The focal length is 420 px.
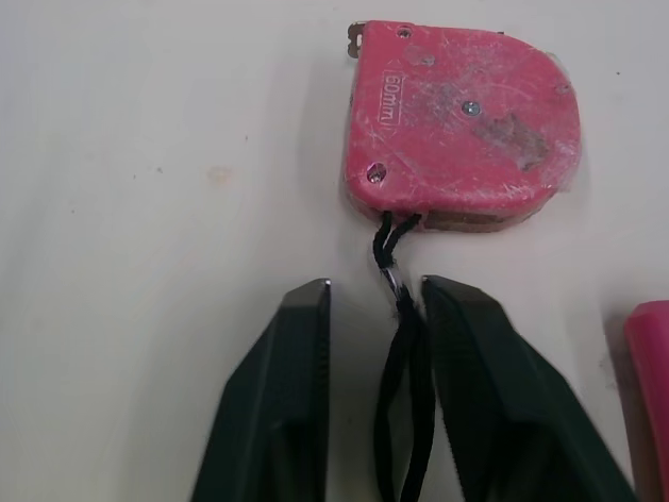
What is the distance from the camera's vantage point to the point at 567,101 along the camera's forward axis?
0.11m

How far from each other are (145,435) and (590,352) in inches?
4.06

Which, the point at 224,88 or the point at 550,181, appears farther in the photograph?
the point at 224,88

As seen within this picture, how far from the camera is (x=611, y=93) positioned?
0.13 metres

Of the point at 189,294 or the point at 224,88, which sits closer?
the point at 189,294

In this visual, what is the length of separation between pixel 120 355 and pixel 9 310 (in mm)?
32

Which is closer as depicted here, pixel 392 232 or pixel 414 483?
pixel 414 483

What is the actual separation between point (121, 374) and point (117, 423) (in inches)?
0.42

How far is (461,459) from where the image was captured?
0.07 metres

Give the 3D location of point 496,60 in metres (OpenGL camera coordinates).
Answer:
(0.044, 0.052, -0.113)

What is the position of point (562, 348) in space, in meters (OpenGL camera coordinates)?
(0.053, -0.023, -0.097)

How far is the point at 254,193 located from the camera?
0.12m

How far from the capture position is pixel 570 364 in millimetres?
96

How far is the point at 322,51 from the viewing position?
0.451ft

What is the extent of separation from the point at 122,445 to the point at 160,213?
5.8 cm

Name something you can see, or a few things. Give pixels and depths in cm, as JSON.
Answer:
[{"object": "flat red tape measure", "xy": [461, 122], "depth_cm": 10.5}]

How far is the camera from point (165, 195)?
117 mm

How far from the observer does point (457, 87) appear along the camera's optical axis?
0.11m
